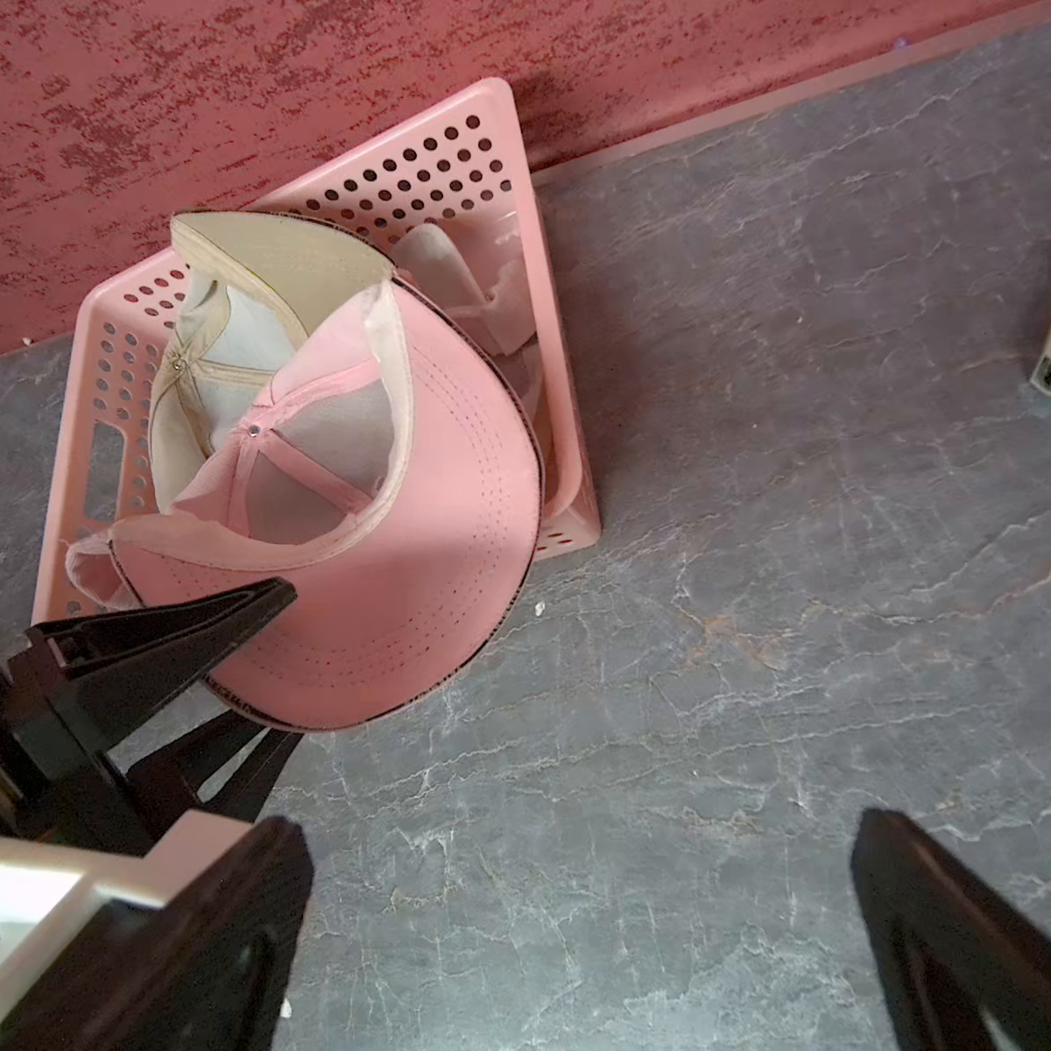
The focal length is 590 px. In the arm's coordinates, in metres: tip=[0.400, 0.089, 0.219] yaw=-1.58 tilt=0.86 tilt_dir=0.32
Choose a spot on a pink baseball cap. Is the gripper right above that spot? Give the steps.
Pink baseball cap: pixel (428, 505)
Spot straight below the gripper: (728, 779)
Error right in the image ≈ -0.098 m
Error up in the image ≈ 0.099 m
Image right, in the arm's axes = (cos(yaw), sin(yaw)) = (cos(-1.58), sin(-1.58)) = (-0.009, -1.000)
Image up, in the arm's axes = (-sin(yaw), cos(yaw)) = (1.000, -0.009)
Move = error right × image right + error up × image up = -0.098 × (-0.009, -1.000) + 0.099 × (1.000, -0.009) = (0.100, 0.097) m
Goal = tip + move = (0.400, 0.089) + (0.100, 0.097) = (0.500, 0.186) m
Distance to move = √(0.100² + 0.097²) = 0.139 m
Lined up (within 0.02 m)? 0.139 ≥ 0.02, so no
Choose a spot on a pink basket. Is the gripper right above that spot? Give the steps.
Pink basket: pixel (446, 169)
Spot straight below the gripper: (728, 779)
Error right in the image ≈ -0.144 m
Error up in the image ≈ 0.337 m
Image right, in the arm's axes = (cos(yaw), sin(yaw)) = (cos(-1.58), sin(-1.58)) = (-0.009, -1.000)
Image up, in the arm's axes = (-sin(yaw), cos(yaw)) = (1.000, -0.009)
Move = error right × image right + error up × image up = -0.144 × (-0.009, -1.000) + 0.337 × (1.000, -0.009) = (0.338, 0.141) m
Goal = tip + move = (0.400, 0.089) + (0.338, 0.141) = (0.738, 0.230) m
Distance to move = √(0.338² + 0.141²) = 0.366 m
Lined up (within 0.02 m)? 0.366 ≥ 0.02, so no
